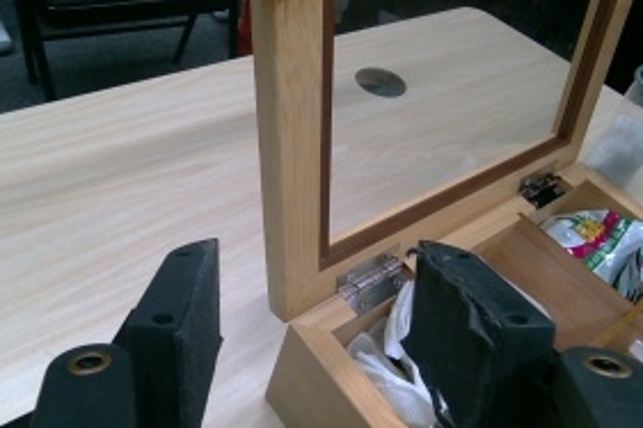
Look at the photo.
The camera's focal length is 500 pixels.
- For someone facing the lens head-on, which arm, left or right, could reach the lid without crossing their body?
[1] right
[2] left
- 2
- To find the lid in a copy of this photo flipped top-to-bottom, should you look on the left or right?
[1] right
[2] left
- 1
